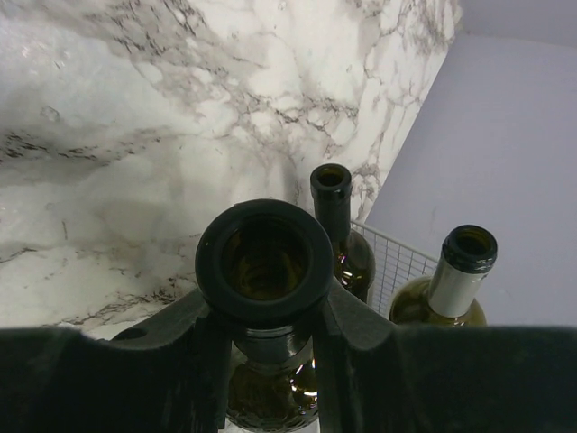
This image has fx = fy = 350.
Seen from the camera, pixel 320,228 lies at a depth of 9.8 centimetres.
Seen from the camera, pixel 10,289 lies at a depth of 15.3 centimetres.
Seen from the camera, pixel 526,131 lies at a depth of 45.9 centimetres.
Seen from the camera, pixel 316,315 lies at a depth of 8.9 centimetres.
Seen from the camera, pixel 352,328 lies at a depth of 7.5 centimetres.
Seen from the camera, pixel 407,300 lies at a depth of 27.2 centimetres.
